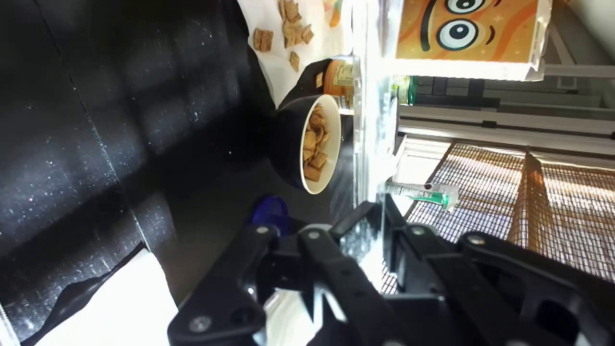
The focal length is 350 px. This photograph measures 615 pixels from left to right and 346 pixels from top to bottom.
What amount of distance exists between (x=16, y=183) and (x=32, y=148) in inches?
0.82

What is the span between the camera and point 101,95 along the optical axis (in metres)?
0.226

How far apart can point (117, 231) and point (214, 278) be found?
18.9 centimetres

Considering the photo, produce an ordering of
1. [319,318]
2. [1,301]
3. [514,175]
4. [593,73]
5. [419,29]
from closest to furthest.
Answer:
[319,318] < [1,301] < [419,29] < [514,175] < [593,73]

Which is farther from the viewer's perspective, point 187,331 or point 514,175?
point 514,175

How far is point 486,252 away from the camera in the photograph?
0.375ft

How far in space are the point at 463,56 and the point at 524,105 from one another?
2771mm

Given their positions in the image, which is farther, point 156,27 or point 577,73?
point 577,73

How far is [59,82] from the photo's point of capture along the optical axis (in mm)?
203

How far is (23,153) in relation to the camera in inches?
7.57

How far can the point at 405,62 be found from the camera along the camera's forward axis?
65.5 centimetres

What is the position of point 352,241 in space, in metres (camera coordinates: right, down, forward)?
(0.015, 0.023, 0.122)

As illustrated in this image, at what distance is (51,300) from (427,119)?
2.604 m

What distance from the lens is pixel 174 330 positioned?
8.0 cm

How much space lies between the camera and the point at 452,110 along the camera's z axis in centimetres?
256.7

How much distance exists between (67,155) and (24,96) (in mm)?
39

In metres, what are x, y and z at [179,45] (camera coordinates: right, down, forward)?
(-0.102, -0.102, 0.278)

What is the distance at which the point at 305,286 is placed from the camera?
0.117 m

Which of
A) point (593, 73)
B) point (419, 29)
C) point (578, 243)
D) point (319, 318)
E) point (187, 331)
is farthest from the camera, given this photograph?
point (593, 73)

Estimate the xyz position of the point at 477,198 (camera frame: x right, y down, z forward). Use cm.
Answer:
(97.3, 13.2, 205.2)

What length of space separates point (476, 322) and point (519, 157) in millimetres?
2557

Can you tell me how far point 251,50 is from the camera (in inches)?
14.11

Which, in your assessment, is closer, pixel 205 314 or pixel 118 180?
pixel 205 314
